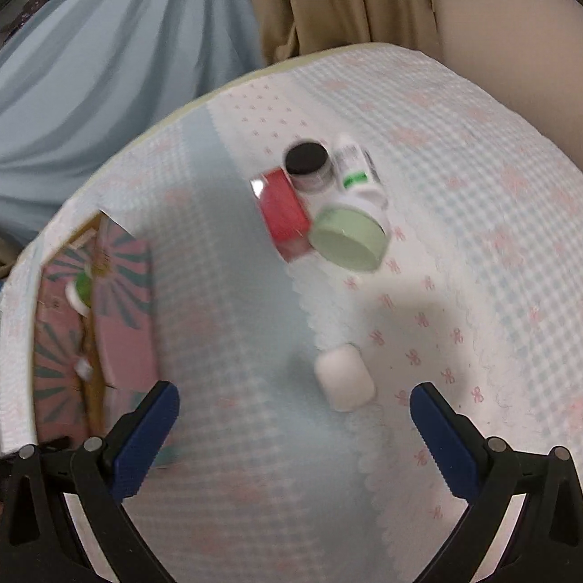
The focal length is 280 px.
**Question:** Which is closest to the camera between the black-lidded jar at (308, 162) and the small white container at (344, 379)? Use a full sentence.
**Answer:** The black-lidded jar at (308, 162) and the small white container at (344, 379) differ in depth, and the closer of them is the small white container.

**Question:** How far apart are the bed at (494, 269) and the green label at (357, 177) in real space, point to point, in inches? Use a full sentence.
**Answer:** The estimated distance from the green label at (357, 177) to the bed at (494, 269) is 6.8 inches.

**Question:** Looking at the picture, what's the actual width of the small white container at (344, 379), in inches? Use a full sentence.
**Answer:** A gripper closing on the small white container at (344, 379) needs an opening of about 1.8 inches.

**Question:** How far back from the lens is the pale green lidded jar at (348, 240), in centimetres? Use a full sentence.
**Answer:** In camera coordinates, the pale green lidded jar at (348, 240) has a depth of 22.7 centimetres.

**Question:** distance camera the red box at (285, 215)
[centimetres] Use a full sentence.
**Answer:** The red box at (285, 215) lies at roughly 27.2 centimetres from the camera.

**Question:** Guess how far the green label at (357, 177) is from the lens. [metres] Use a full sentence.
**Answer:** The distance between the lens and the green label at (357, 177) is 0.258 metres.

